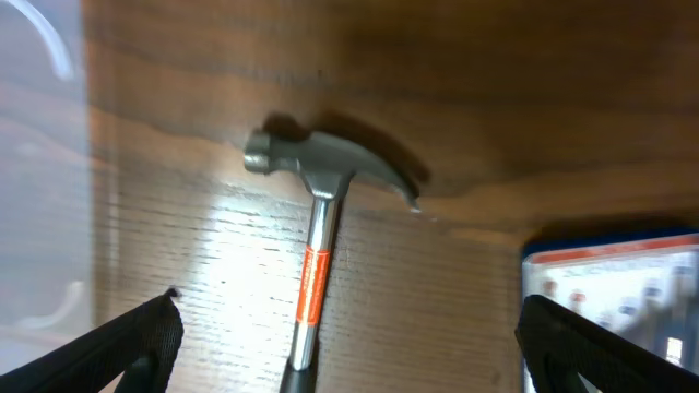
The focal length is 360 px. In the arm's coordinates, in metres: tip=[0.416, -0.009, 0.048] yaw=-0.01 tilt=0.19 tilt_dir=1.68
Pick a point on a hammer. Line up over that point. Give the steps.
Hammer: pixel (326, 158)
Going straight down, the gripper lands at: (349, 245)
Gap right in the image ≈ -0.009 m
Gap up in the image ≈ 0.039 m
Image right, in the arm's axes = (cos(yaw), sin(yaw)) = (cos(-0.01), sin(-0.01)) = (1.000, -0.010)
Image up, in the arm's axes = (-sin(yaw), cos(yaw)) = (0.010, 1.000)
Move = gap right · image right + gap up · image up = -0.009 · (1.000, -0.010) + 0.039 · (0.010, 1.000) = (-0.009, 0.039) m
Target = tip + move = (0.416, -0.009) + (-0.009, 0.039) = (0.407, 0.030) m
Length of the move = √((-0.009)² + 0.039²) = 0.040 m
Lined up already (within 0.02 m)? 0.040 ≥ 0.02, so no
